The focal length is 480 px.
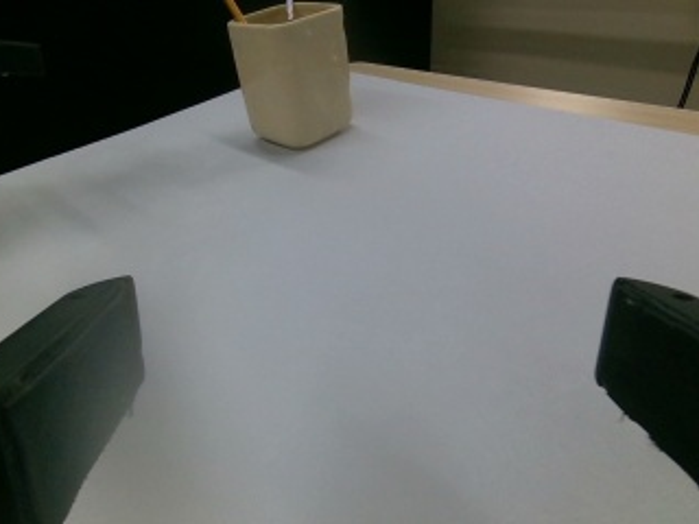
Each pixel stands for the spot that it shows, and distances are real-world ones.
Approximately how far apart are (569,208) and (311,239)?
0.169 metres

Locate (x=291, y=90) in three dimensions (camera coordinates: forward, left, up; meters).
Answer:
(0.401, 0.050, 0.146)

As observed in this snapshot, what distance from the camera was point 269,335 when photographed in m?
0.254

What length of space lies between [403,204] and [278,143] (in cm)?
16.1

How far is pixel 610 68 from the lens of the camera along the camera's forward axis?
1.346m

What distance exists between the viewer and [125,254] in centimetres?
33.3

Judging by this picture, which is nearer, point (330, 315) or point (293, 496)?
point (293, 496)

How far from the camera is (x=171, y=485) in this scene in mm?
190

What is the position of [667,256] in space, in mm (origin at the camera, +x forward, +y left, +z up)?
(267, -173, 3)

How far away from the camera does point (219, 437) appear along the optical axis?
207mm

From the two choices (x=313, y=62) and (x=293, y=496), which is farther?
(x=313, y=62)

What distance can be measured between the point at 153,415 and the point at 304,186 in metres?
0.218

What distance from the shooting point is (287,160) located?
0.426m

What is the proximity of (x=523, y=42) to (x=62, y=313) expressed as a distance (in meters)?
1.639

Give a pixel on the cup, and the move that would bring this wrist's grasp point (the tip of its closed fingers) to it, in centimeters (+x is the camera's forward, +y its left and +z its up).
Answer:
[291,73], offset (28.0, 5.2, 16.4)

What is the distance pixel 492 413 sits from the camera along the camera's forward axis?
201mm

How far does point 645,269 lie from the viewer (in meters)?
0.260

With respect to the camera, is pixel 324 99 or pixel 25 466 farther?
pixel 324 99
